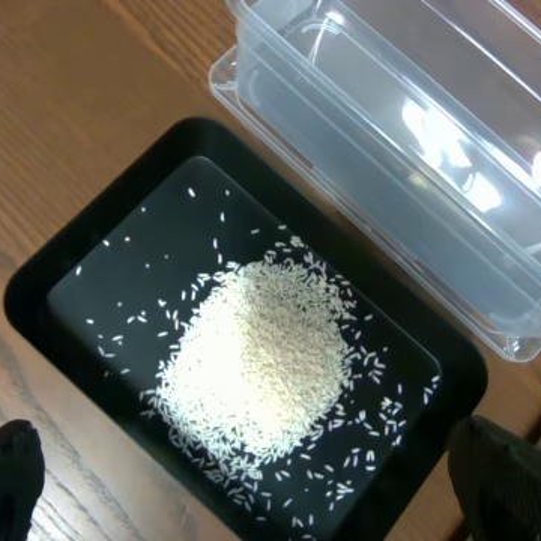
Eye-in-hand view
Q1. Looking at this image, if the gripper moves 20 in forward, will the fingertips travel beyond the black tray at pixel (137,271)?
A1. Yes.

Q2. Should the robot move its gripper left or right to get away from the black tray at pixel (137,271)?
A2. Right.

